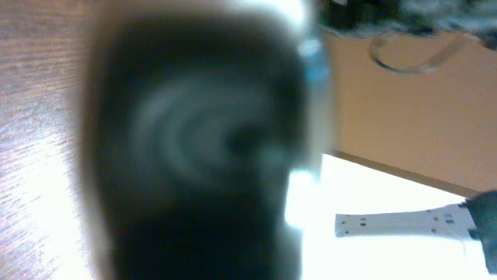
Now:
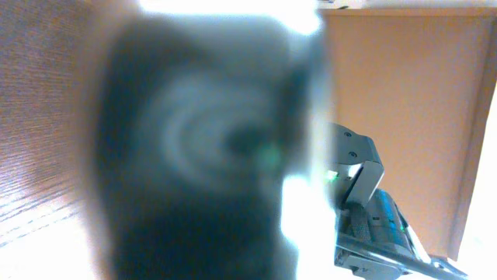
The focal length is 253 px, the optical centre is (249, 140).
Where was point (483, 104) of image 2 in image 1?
out of view
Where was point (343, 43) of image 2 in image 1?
out of view
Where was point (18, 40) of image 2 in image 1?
out of view
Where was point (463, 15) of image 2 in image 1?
out of view
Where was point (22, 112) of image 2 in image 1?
out of view
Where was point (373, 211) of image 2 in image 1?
out of view
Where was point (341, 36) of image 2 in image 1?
out of view
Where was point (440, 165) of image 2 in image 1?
out of view
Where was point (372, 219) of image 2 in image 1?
out of view
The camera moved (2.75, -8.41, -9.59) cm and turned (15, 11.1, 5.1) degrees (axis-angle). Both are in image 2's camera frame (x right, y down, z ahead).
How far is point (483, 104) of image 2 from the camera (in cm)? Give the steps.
Same point in image 1: out of view, so can't triangulate
Estimated depth ~ 80.4 cm
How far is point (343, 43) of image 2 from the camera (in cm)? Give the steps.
Same point in image 1: out of view, so can't triangulate
Estimated depth ~ 86.1 cm
